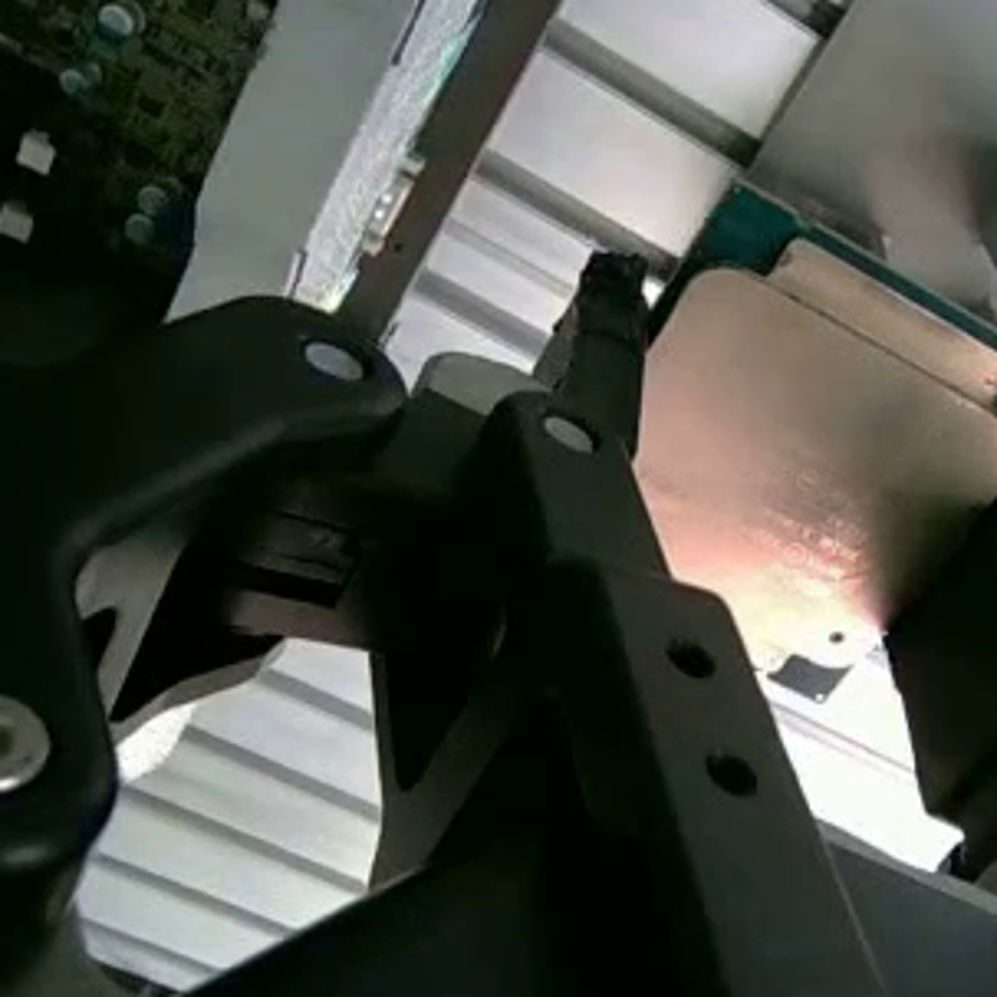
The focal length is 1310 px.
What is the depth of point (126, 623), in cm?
9.0
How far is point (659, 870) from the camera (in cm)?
7.0
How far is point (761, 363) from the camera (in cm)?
13.6
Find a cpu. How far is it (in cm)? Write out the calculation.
Location: (837, 432)
Edges: (645, 359), (952, 546)
Apparent size = √((952 - 645)² + (546 - 359)²) = 359 px
Actual size ≈ 4.1 cm
Depth = focal length · actual size / apparent size = 1310 · 4.1 / 359 = 15.0 cm
